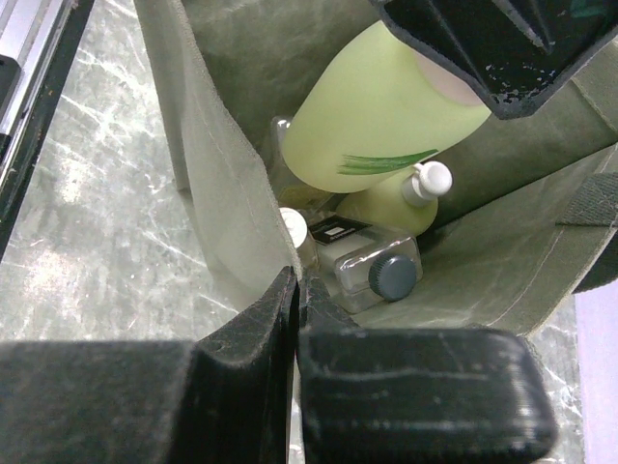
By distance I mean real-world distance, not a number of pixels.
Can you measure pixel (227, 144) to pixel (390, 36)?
Approximately 7.8 centimetres
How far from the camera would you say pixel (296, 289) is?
Approximately 11.8 centimetres
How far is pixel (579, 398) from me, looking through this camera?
Approximately 50.5 centimetres
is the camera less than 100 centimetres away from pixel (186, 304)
Yes
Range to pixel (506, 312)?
Approximately 17.8 centimetres
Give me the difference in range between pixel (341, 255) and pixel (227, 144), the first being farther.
Approximately 14.8 centimetres
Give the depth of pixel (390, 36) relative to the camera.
Approximately 15.0 centimetres
